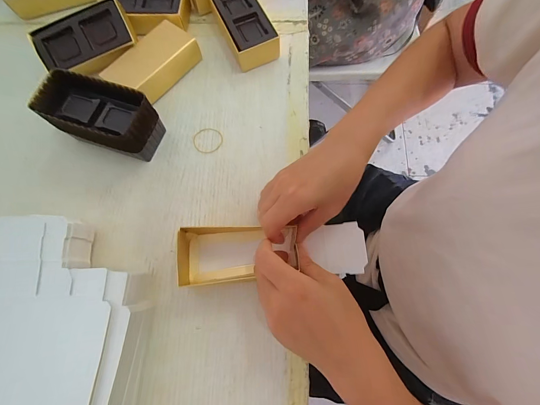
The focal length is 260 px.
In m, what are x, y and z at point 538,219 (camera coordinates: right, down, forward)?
(0.166, 0.010, 0.165)

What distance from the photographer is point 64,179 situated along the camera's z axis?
319 millimetres

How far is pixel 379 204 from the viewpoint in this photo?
442 mm

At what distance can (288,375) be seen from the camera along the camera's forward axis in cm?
24.3

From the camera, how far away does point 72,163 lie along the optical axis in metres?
0.323

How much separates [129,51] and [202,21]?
0.121 metres

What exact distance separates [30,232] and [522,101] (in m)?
0.415

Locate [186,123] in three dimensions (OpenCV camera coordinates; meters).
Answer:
(-0.104, -0.099, 0.331)

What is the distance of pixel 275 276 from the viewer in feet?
0.678

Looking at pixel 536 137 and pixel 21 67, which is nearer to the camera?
pixel 536 137

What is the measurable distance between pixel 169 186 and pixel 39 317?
165 mm

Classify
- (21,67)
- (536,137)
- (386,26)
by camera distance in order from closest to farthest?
(536,137)
(21,67)
(386,26)

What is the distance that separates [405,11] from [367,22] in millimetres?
91

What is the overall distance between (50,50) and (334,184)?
1.248 feet

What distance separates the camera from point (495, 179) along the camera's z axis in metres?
0.189

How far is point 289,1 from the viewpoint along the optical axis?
388mm

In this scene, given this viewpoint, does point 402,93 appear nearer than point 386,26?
Yes

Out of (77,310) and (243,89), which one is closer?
(77,310)

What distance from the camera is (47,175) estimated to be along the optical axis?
327 millimetres

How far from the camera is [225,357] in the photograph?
0.250 m

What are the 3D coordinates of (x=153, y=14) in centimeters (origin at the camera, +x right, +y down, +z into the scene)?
(-15.3, -24.6, 35.0)

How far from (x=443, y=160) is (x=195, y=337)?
1.162 meters

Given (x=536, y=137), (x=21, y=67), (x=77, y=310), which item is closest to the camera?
(x=536, y=137)
